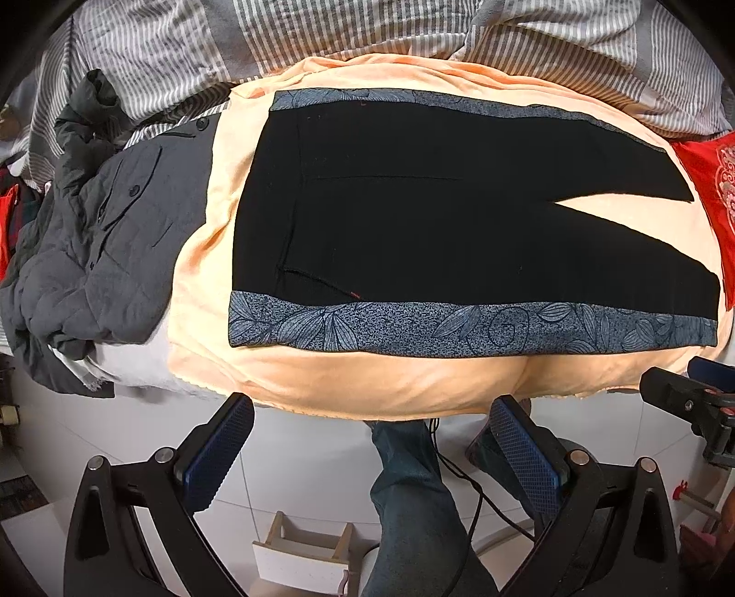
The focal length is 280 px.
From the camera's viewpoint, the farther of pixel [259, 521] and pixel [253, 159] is pixel [259, 521].
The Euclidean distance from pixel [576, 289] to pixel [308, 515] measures 0.953 m.
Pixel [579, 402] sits 0.687 m from the camera.
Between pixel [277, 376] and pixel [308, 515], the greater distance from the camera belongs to pixel [308, 515].
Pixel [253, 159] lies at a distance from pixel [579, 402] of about 1.026 m.
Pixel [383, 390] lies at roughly 0.301 m from the camera.
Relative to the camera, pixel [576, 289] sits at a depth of 0.263 m.
